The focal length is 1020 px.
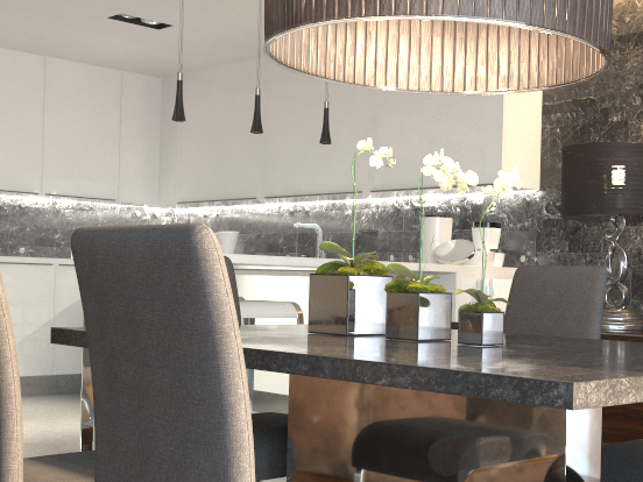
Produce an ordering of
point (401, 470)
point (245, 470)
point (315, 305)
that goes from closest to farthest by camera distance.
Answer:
point (245, 470) → point (401, 470) → point (315, 305)

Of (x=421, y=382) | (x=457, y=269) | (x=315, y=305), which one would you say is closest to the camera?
(x=421, y=382)

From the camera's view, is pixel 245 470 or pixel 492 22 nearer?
pixel 245 470

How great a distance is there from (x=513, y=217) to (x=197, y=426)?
193 inches

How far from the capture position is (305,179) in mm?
7167

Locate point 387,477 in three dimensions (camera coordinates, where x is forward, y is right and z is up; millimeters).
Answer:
(2358, 151, -549)

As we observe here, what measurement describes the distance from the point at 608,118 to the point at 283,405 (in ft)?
9.13

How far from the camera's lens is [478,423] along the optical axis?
2149mm

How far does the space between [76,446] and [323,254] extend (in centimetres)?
234

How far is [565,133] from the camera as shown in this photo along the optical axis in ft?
19.3

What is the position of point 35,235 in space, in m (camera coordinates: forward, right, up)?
(8.34, -2.17, 0.03)

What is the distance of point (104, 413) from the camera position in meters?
1.62

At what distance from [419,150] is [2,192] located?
3322 millimetres

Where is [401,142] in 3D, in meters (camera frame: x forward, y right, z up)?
(6.45, 0.50, 0.62)

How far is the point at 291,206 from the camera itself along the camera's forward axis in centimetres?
781

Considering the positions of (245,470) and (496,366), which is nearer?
(245,470)

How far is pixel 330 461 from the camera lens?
99.1 inches

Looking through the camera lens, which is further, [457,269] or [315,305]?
[457,269]

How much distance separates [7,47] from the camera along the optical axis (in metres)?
7.82

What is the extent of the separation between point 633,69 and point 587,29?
365 centimetres

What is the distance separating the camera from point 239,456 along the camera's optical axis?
4.49 feet

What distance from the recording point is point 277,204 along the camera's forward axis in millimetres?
7942

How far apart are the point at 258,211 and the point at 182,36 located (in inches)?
61.8
